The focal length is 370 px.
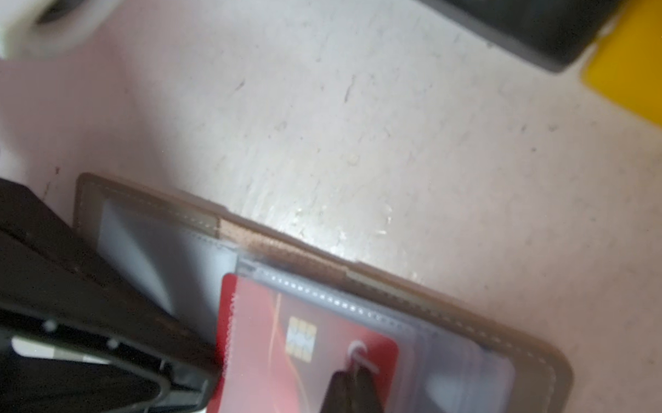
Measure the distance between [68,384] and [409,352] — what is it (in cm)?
10.0

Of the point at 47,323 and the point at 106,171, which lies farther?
the point at 106,171

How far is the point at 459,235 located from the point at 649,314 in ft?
0.15

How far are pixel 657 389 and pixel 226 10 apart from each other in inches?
5.62

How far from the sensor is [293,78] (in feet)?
0.33

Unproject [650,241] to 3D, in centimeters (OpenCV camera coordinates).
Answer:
(7.1, 0.7, 7.8)

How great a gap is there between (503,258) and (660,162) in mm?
38

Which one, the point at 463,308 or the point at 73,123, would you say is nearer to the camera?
the point at 463,308

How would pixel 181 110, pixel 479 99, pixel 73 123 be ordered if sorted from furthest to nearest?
pixel 73 123
pixel 181 110
pixel 479 99

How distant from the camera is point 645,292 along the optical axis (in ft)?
0.26

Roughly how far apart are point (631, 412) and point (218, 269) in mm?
116

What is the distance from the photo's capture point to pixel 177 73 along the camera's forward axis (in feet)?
0.38

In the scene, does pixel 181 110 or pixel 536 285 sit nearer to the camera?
pixel 536 285

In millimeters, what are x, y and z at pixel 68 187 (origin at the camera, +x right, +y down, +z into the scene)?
(-99, -8, 147)

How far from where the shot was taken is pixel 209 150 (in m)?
0.12

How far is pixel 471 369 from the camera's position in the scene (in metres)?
0.09

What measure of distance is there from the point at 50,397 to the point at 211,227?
0.201ft

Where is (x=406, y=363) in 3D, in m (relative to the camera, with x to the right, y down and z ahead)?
(0.020, 0.038, 0.098)

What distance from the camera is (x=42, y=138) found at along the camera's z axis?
14.8 centimetres

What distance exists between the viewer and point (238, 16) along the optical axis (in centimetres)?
10.4

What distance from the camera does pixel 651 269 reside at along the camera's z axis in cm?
7.9

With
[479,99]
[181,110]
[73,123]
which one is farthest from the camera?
[73,123]

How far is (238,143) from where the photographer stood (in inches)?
4.43
